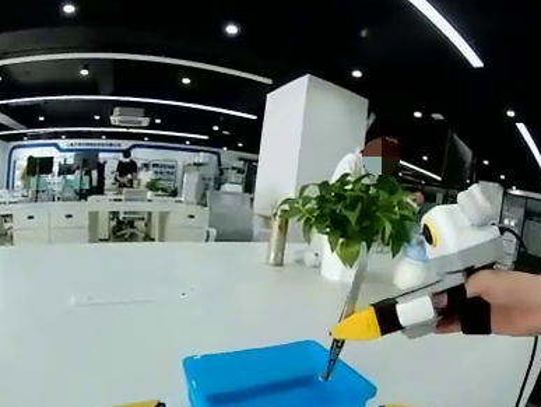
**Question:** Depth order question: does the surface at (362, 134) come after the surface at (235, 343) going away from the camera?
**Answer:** Yes.

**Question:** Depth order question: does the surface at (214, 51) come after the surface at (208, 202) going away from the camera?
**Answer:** Yes.

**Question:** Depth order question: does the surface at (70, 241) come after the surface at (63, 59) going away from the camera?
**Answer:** No.

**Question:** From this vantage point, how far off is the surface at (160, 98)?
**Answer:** 446 centimeters.

